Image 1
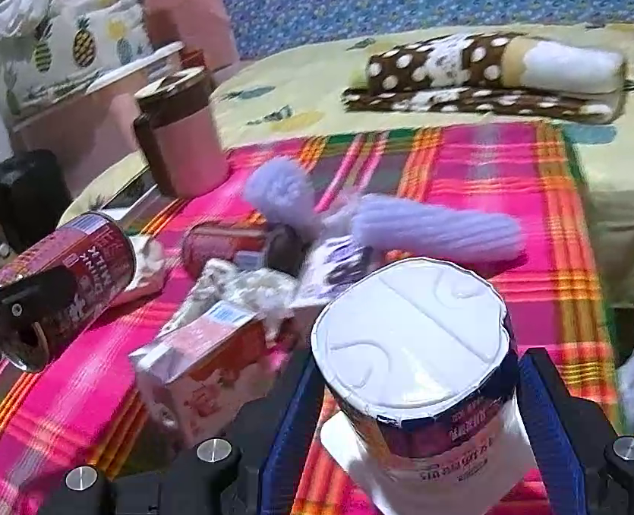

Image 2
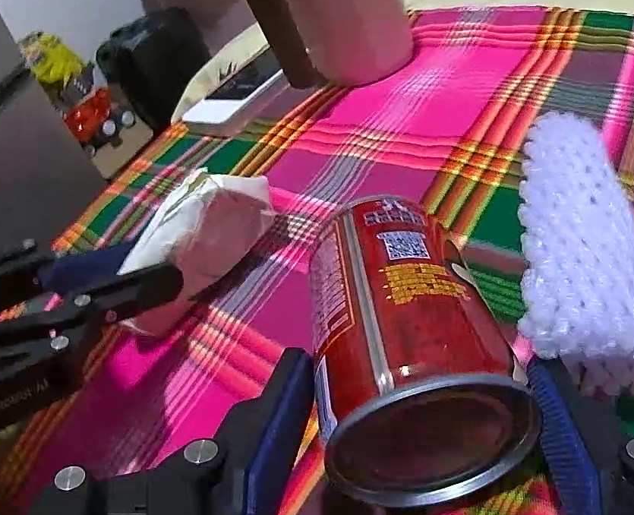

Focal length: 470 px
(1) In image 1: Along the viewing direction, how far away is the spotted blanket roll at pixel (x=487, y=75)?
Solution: 71 cm
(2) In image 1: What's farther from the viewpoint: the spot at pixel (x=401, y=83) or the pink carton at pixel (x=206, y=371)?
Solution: the spot at pixel (x=401, y=83)
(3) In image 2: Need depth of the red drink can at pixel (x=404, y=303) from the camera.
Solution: 11 cm
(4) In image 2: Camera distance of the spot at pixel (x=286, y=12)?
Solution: 24 cm
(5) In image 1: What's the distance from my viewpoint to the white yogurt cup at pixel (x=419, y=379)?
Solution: 10 cm
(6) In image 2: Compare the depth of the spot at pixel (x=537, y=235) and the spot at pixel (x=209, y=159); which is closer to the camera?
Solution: the spot at pixel (x=537, y=235)
